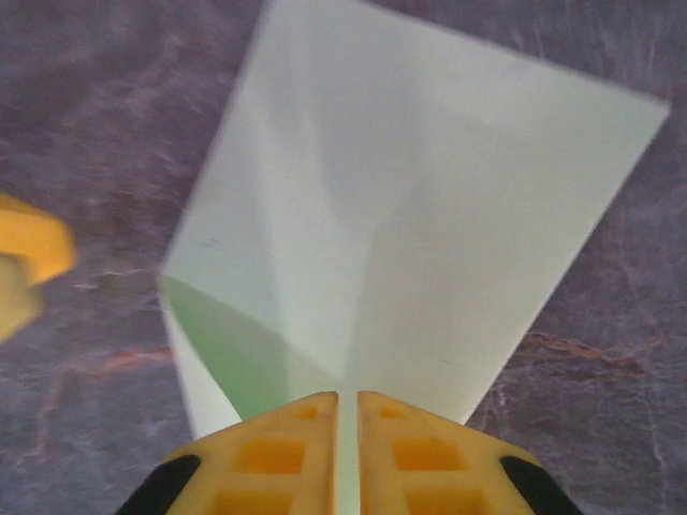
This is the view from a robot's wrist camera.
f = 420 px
What's the distance to the spot at (x=68, y=310) from the camera position? In millimetres, please.
around 157 mm

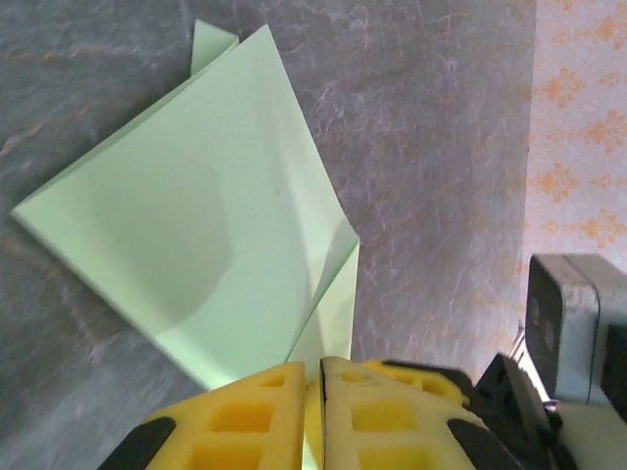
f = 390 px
What's the distance to the spot at (x=346, y=138) from the camera position? In millimetres, please.
around 183 mm

